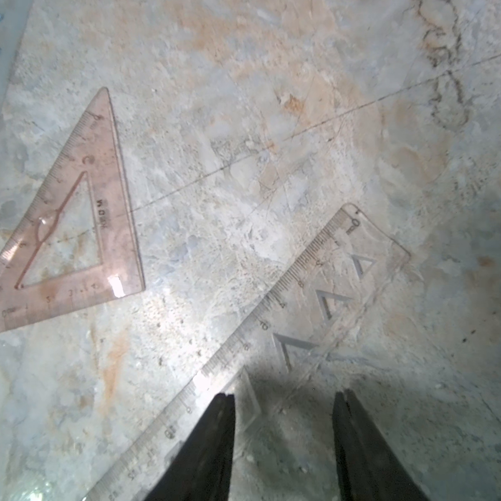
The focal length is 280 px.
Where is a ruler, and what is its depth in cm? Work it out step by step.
Position in the image: (337, 277)
Opposite edges: (217, 351), (280, 406)
Size in the image = √((280 - 217)² + (406 - 351)²) = 84 px
Actual size ≈ 3.1 cm
Distance from the camera = focal length × actual size / size in the image = 280 × 3.1 / 84 = 10.3 cm
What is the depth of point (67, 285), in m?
0.117
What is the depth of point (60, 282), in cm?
11.8
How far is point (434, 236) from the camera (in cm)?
10.9
